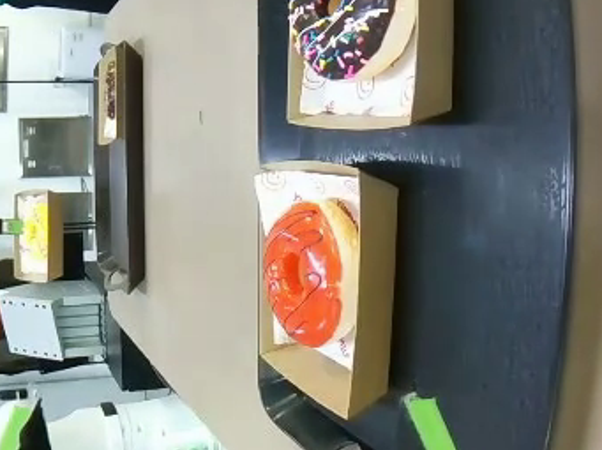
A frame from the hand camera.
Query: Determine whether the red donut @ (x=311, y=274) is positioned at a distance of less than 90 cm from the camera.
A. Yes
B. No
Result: A. Yes
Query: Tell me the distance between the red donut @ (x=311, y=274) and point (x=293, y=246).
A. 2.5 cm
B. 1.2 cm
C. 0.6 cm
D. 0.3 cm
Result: A. 2.5 cm
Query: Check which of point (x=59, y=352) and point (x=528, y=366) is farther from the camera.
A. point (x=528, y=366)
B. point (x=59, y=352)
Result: B. point (x=59, y=352)
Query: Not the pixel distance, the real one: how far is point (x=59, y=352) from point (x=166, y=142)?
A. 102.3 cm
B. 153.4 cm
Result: B. 153.4 cm
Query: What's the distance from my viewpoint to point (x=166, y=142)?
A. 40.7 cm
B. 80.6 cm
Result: B. 80.6 cm
